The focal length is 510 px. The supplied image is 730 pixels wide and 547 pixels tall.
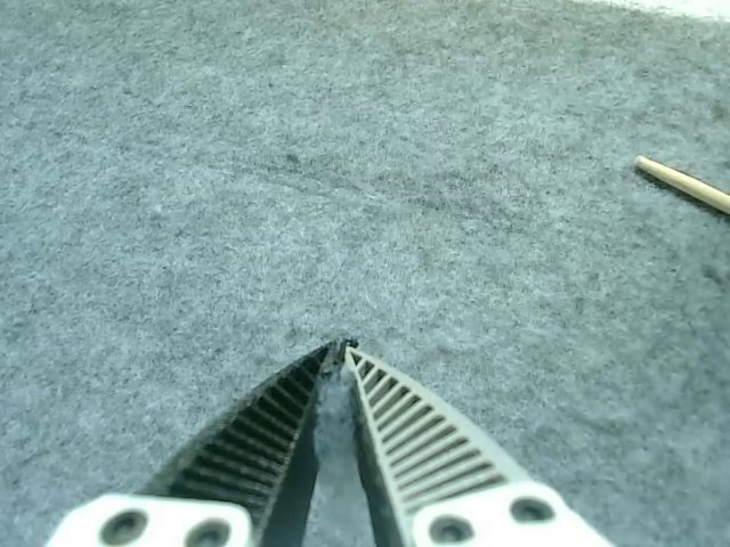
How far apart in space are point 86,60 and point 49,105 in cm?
3.3

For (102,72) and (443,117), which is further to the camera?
(102,72)

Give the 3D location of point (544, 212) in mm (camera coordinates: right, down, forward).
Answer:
(68, -24, 195)

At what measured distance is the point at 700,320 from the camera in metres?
0.17

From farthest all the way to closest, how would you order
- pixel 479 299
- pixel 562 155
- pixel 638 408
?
pixel 562 155, pixel 479 299, pixel 638 408

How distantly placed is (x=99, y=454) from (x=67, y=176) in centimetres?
13.0

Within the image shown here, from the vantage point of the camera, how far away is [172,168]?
0.23m

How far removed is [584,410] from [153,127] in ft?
0.71

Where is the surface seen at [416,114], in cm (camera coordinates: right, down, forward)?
(2.3, -7.1, 22.6)

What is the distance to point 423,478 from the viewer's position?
0.09 meters

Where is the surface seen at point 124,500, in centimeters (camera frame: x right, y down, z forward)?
(-3.5, 3.3, 7.5)

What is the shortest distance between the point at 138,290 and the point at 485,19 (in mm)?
202

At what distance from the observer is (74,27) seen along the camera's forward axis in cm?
28.7

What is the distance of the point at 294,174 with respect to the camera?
0.22 m

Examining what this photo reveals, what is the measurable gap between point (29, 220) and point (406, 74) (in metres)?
0.18

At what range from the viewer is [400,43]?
0.817 ft

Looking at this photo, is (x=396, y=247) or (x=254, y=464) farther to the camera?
(x=396, y=247)

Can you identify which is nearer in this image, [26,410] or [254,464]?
[254,464]

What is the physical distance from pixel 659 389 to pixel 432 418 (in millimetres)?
99

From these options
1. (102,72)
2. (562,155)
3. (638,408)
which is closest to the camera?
(638,408)

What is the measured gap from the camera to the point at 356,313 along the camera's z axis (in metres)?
0.18

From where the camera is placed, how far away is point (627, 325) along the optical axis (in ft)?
0.56

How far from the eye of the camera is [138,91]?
255 millimetres
